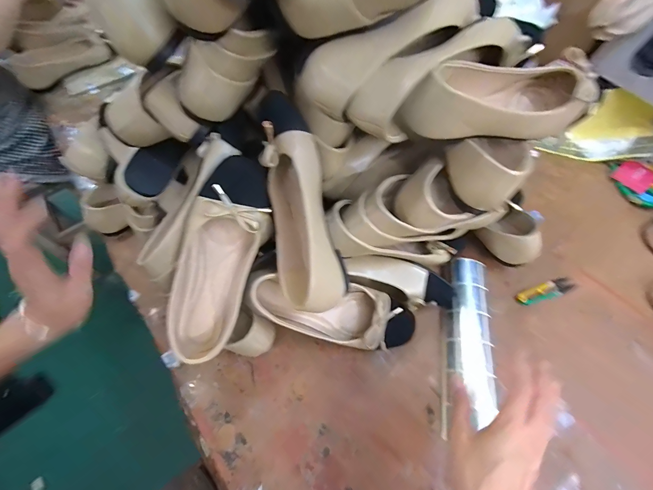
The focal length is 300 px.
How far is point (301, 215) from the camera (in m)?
0.310
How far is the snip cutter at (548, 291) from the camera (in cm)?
47.7
